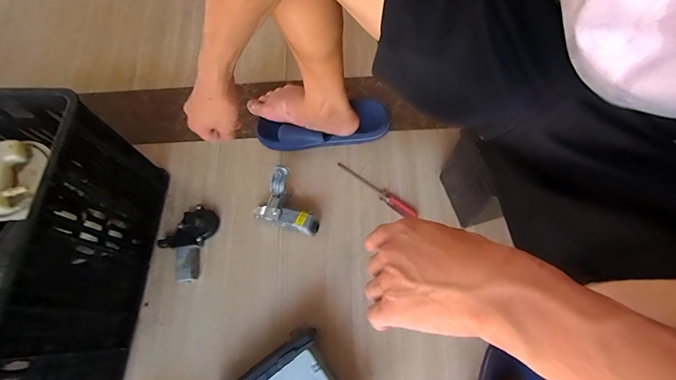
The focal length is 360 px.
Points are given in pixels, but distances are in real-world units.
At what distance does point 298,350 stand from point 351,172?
1.222 ft

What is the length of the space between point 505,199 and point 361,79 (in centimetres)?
48.9

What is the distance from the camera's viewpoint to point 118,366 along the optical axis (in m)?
0.61

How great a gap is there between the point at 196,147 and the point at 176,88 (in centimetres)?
17.7

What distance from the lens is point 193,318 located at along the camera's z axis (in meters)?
0.65

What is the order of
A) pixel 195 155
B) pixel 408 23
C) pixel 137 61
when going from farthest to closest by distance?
1. pixel 137 61
2. pixel 195 155
3. pixel 408 23

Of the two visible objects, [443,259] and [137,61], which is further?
[137,61]

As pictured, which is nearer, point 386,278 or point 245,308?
point 386,278

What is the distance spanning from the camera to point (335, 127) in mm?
716

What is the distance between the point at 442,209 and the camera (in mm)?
703

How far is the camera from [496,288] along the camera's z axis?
0.20 meters

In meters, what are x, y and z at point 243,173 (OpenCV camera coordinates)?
(-0.203, -0.035, 0.765)

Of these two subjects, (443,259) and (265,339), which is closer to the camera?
(443,259)

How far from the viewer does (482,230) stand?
681 millimetres

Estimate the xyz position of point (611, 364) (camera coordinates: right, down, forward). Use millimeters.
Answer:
(133, 85, 172)

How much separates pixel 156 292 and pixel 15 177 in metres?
0.29

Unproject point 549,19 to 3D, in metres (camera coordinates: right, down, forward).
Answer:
(0.216, -0.175, 0.363)

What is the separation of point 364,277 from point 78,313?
1.537 ft

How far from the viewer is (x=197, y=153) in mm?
784

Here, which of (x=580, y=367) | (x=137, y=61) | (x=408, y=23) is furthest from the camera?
(x=137, y=61)

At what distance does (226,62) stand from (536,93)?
352 mm

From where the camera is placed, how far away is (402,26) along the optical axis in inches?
17.02

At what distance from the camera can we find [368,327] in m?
0.65
